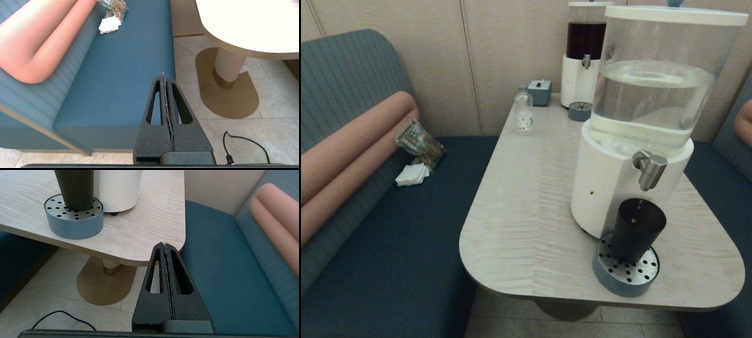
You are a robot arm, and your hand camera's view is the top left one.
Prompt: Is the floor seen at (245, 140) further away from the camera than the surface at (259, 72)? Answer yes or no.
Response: No

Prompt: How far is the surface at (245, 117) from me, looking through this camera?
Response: Around 978mm.

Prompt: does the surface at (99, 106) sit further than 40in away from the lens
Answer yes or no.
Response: No

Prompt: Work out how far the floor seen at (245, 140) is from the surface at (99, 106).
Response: Approximately 855mm.

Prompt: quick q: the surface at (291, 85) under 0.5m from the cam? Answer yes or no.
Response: No

